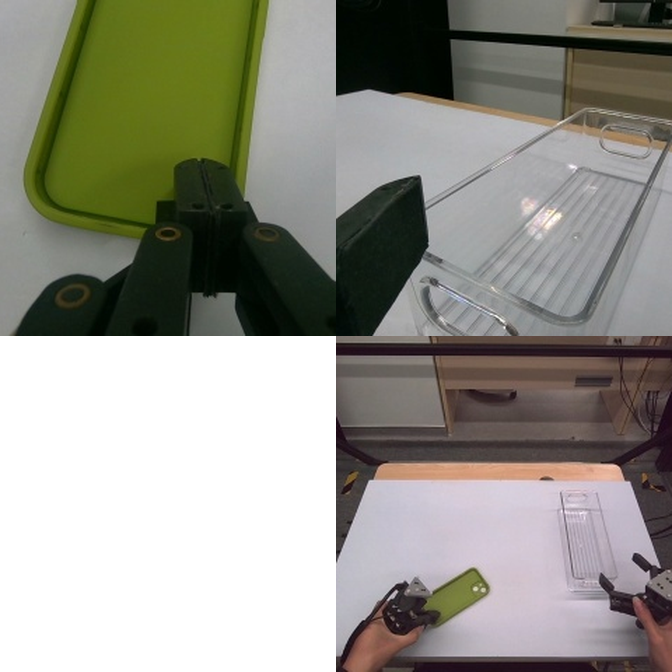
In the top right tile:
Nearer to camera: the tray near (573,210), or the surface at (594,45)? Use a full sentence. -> When the tray near (573,210) and the surface at (594,45) are compared by distance to the camera, the closer is the tray near (573,210).
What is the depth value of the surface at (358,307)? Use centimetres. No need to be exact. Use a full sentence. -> The z-distance from the camera to the surface at (358,307) is 7 centimetres.
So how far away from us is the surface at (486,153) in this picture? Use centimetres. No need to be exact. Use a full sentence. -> In this image, the depth of the surface at (486,153) is roughly 40 centimetres.
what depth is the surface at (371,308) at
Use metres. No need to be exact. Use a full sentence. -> The camera sees the surface at (371,308) at a depth of 0.07 metres.
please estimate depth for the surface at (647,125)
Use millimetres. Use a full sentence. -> The camera sees the surface at (647,125) at a depth of 284 millimetres.
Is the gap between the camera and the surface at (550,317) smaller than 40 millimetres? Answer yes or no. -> no
